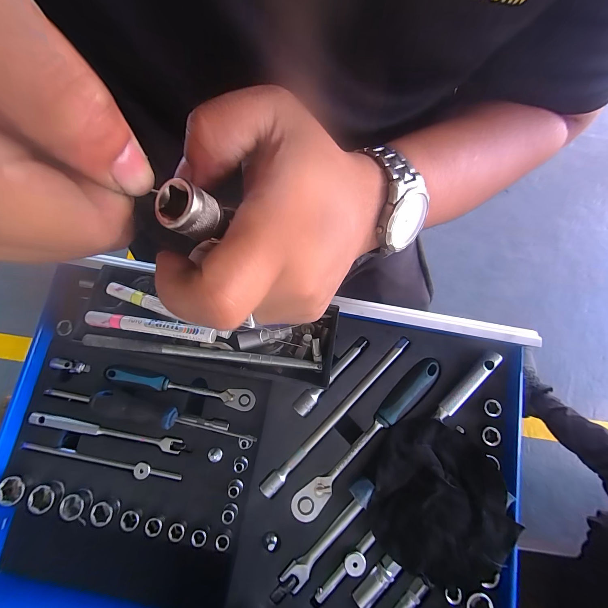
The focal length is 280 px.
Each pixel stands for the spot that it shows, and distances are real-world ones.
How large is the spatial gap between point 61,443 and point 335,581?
35.5 centimetres

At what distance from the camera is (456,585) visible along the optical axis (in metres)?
0.29

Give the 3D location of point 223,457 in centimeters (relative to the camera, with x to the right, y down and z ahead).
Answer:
(-9.6, 18.1, 32.6)

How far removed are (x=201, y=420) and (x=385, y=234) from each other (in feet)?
1.01

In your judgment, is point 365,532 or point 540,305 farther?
point 540,305

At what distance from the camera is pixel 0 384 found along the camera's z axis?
1.43 meters

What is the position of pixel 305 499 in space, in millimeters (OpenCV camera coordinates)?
(2, 223, 315)

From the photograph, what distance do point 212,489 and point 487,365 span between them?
35.7 centimetres

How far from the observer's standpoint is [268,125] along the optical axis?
4.29 inches

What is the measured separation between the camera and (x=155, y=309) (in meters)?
0.30

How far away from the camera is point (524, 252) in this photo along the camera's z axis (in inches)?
52.70

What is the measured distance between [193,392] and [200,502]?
0.399ft

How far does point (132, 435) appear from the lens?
1.091 ft

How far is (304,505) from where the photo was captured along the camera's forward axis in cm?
31.3

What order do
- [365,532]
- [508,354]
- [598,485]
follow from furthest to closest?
[598,485] > [508,354] > [365,532]

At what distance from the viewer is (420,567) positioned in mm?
295

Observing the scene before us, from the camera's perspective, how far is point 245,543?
1.007 feet

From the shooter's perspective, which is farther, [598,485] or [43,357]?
[598,485]

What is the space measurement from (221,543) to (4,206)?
1.205 feet

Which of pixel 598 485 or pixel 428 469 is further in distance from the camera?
pixel 598 485

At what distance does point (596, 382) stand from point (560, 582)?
3.037 feet

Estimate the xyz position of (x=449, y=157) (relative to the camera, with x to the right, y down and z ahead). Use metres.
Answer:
(0.095, -0.096, 0.180)

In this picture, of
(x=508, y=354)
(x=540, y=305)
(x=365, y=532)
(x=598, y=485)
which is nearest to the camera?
(x=365, y=532)
